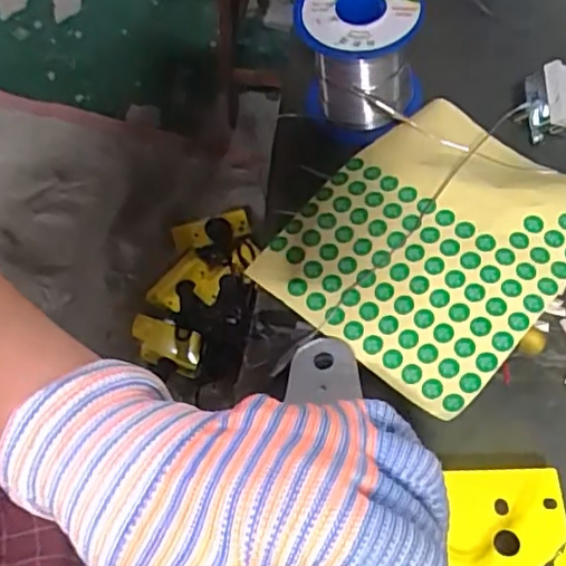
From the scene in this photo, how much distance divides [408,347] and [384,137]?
12.5cm

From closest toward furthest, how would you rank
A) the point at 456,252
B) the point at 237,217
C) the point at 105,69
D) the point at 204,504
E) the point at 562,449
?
the point at 204,504, the point at 562,449, the point at 456,252, the point at 237,217, the point at 105,69

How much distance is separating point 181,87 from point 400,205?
4.725 ft

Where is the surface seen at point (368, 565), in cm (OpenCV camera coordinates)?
(2.2, 7.4, 16.6)

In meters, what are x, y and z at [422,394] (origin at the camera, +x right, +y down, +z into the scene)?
(0.063, 0.050, 0.287)

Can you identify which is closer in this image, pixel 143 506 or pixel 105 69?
pixel 143 506

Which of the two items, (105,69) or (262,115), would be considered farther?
(105,69)

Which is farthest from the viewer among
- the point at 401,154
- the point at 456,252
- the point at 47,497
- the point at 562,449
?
the point at 401,154

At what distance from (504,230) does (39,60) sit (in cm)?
170.9

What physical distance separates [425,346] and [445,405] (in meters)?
0.030

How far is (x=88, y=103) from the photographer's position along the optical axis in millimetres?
1634

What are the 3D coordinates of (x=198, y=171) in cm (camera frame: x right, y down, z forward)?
(-17.7, -23.7, 146.2)

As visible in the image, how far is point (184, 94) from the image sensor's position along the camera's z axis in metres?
1.675

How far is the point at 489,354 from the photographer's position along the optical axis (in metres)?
0.285

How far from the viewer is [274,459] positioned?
0.599ft

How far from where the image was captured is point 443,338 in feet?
0.972

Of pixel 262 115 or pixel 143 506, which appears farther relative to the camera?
pixel 262 115

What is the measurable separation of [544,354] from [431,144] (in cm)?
13.0

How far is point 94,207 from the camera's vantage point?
4.832 feet

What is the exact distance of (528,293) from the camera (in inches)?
11.65

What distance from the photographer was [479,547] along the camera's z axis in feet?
0.778

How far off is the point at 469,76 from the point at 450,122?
6.2 cm

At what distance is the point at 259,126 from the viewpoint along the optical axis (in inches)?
60.84
